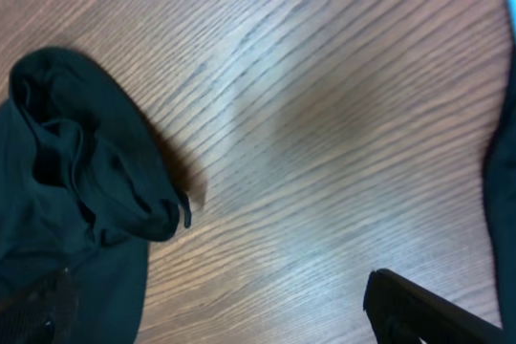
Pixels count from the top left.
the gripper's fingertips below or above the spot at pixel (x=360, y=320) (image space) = Above.
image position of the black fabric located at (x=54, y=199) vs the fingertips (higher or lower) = Higher.
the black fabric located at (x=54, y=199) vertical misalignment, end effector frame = Down by 0.07m.
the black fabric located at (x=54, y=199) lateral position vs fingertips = Left by 0.15m.
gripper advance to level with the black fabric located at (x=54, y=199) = 0.17m.
